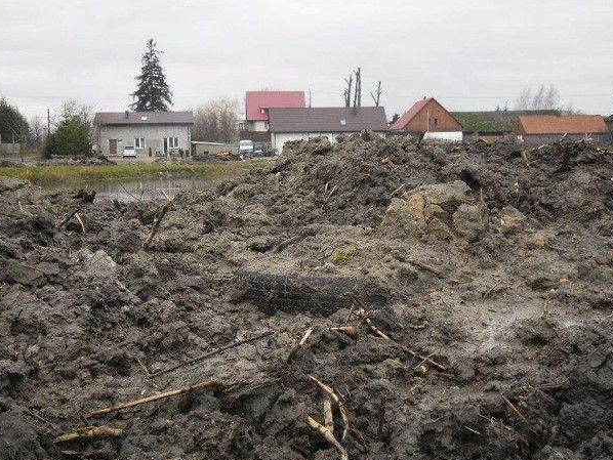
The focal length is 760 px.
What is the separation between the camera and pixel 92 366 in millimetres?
5578

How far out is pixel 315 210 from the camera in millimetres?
10046

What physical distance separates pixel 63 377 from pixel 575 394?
3.49 meters

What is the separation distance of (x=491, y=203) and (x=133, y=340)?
513 centimetres

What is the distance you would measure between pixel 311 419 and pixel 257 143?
2041 inches

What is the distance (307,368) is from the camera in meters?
5.22

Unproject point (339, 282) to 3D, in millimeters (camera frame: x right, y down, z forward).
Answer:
(315, 495, 7166)

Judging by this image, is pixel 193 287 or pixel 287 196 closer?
pixel 193 287

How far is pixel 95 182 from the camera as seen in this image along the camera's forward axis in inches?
1257

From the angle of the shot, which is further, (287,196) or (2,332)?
(287,196)

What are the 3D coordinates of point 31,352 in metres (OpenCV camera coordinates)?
(-2.02, 0.90, 5.59)

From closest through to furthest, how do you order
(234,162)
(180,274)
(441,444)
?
1. (441,444)
2. (180,274)
3. (234,162)

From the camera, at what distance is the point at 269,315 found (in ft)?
24.3

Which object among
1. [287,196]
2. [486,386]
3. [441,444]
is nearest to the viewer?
[441,444]

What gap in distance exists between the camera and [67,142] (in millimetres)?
46181

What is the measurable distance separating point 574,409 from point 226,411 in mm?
2174

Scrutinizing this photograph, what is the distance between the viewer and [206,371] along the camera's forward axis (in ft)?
18.5

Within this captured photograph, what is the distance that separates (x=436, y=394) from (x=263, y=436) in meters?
1.40

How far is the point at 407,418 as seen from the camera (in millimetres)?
4879

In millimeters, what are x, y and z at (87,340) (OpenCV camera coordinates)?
(-1700, 860, 5903)

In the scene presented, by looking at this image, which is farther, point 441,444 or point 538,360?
point 538,360

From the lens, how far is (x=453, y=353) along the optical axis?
6.03 m

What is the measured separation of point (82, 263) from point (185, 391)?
9.26 ft
